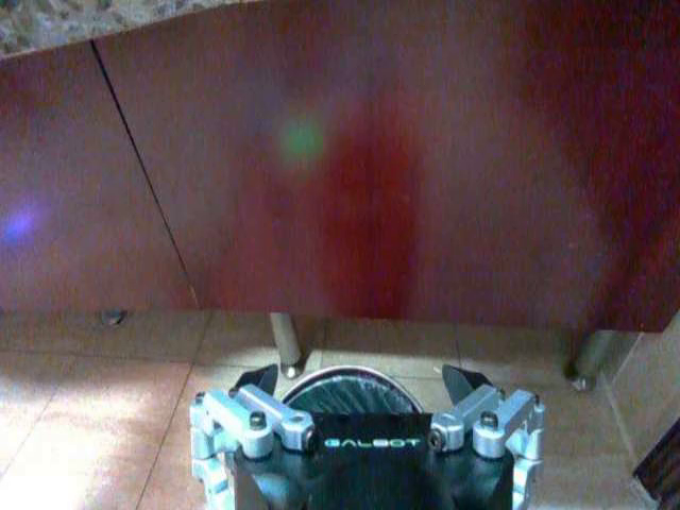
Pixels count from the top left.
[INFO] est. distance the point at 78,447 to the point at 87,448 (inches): 0.9
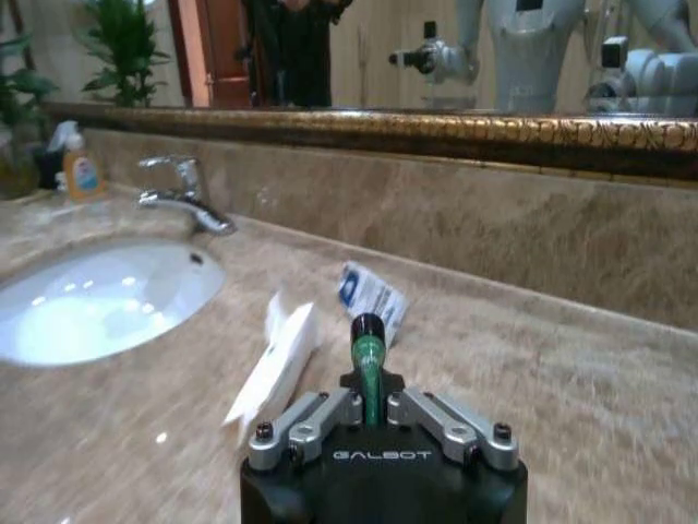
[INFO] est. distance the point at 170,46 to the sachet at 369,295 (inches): 67.3
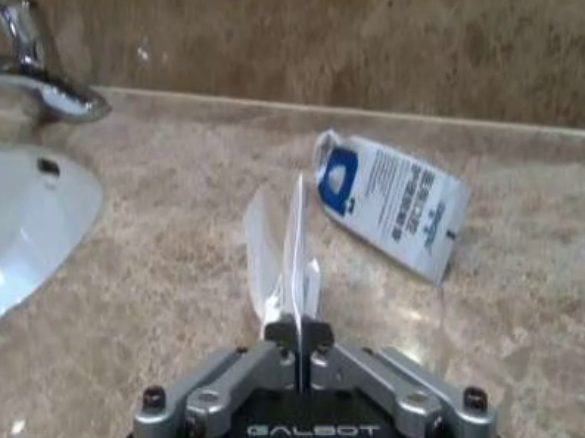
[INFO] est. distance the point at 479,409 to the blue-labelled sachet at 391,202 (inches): 7.8
